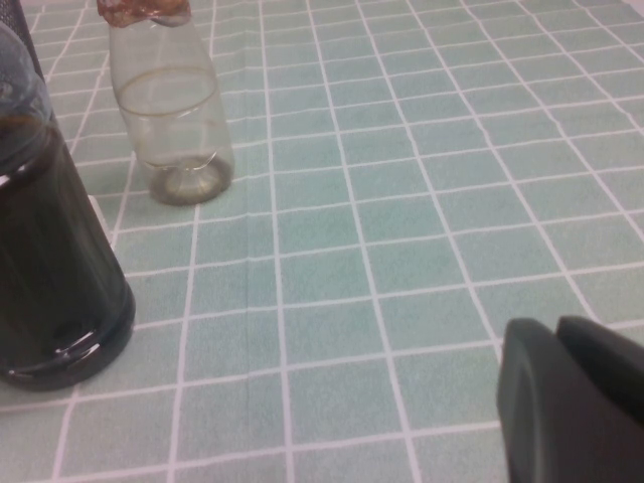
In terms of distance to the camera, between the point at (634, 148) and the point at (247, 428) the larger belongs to the point at (634, 148).
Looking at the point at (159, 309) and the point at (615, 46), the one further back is the point at (615, 46).
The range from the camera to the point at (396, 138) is 426 millimeters.
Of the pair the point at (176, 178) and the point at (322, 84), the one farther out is the point at (322, 84).
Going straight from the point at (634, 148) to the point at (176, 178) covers 291 millimeters.
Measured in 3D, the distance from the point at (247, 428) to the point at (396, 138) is 241 millimeters.
